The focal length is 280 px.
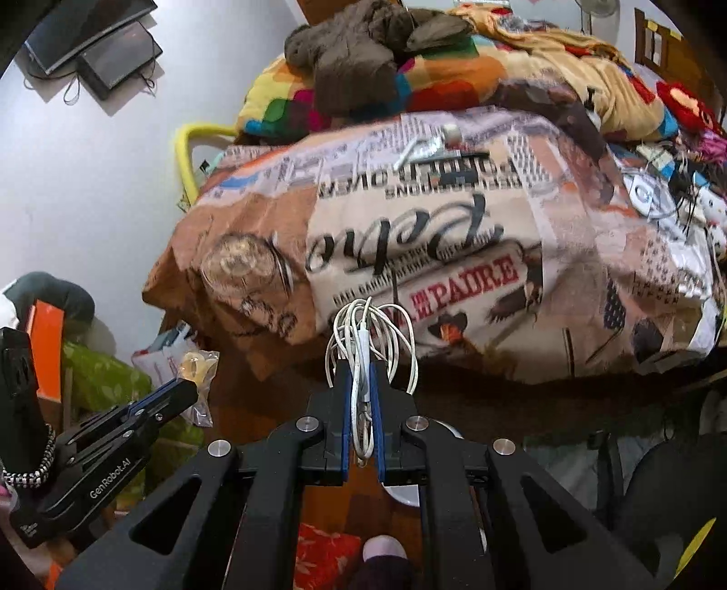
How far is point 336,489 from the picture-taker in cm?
64.9

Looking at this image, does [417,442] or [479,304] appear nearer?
[417,442]

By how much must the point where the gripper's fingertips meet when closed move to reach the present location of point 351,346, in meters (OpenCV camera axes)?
(-0.003, -0.014, 0.010)

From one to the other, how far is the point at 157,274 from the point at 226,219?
0.203 meters

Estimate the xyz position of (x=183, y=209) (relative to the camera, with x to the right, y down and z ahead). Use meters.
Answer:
(-0.840, -0.447, 1.137)

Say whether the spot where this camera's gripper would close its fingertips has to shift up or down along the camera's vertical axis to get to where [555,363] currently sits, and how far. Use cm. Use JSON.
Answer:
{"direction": "down", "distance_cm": 5.9}

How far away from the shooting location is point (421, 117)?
467mm

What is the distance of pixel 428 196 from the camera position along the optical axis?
0.374m

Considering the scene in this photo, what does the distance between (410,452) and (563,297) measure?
0.355m

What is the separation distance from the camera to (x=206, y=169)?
123.3cm

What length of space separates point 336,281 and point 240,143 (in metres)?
0.668

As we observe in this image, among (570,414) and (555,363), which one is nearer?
(555,363)

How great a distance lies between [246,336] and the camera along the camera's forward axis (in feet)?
1.521

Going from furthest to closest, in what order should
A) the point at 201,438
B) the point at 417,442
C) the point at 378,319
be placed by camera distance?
1. the point at 201,438
2. the point at 378,319
3. the point at 417,442

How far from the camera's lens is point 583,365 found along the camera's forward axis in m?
0.321

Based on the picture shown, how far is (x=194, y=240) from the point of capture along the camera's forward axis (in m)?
0.460

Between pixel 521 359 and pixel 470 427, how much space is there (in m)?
0.365

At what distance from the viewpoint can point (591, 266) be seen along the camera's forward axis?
26.9 cm

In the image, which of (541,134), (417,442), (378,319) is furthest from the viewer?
(541,134)

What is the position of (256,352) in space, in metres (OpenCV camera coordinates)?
(-0.179, 0.096, 0.485)

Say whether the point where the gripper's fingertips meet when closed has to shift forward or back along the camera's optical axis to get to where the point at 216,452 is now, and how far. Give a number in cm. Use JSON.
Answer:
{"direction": "back", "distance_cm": 7.2}

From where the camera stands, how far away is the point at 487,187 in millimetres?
348

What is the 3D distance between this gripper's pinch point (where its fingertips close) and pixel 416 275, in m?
0.270

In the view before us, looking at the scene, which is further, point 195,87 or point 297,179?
point 195,87

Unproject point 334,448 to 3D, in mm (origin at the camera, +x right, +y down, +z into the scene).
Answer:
(-5, 40, 69)

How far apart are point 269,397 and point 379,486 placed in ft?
1.452
